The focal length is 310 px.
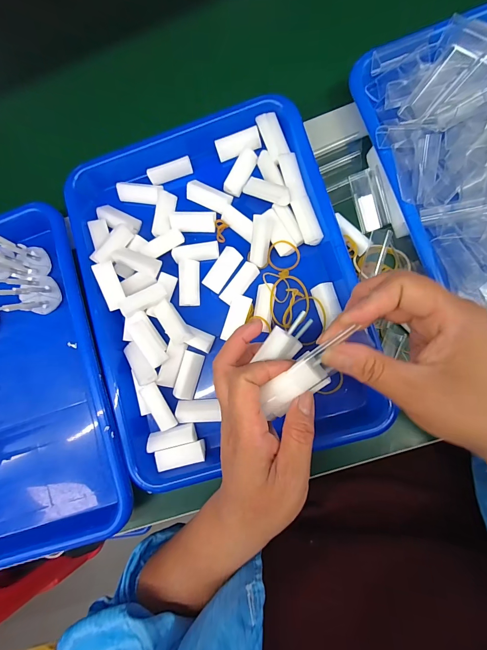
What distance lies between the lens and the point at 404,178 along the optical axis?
0.924 feet

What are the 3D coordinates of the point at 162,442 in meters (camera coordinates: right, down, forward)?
(-0.078, 0.113, 0.295)

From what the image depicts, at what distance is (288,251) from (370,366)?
0.158 metres

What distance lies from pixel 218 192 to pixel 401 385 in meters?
0.249

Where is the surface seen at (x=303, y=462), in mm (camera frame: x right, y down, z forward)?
(37, 86, 192)

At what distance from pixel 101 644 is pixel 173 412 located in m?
0.181

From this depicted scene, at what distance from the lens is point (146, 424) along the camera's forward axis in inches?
11.98

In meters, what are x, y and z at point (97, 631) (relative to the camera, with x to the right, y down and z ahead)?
(-0.115, 0.242, 0.243)

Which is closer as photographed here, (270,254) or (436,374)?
(436,374)

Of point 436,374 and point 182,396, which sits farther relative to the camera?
point 182,396

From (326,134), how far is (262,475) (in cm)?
32.7

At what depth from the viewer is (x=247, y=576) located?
0.689ft

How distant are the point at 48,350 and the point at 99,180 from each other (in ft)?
0.623

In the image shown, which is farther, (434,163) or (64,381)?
(64,381)

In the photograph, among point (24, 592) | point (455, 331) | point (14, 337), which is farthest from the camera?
point (24, 592)

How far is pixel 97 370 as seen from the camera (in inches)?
11.59

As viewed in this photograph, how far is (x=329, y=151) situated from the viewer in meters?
0.318

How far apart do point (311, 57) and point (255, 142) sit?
858 mm

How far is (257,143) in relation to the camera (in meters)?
0.313

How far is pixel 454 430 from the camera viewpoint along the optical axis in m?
0.164

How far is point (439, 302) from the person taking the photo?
0.158 meters

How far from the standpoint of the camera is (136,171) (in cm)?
34.1

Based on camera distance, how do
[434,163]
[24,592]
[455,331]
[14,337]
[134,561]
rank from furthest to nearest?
[24,592] → [14,337] → [134,561] → [434,163] → [455,331]
